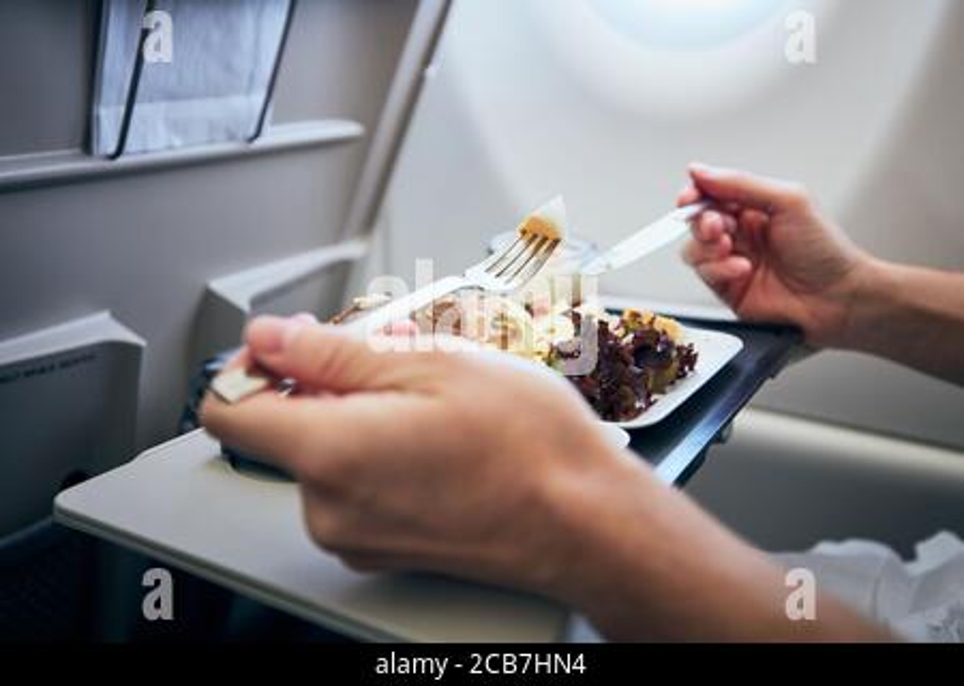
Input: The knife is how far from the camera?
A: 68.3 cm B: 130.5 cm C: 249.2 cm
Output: A
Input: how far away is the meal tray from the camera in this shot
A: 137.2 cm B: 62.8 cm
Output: B
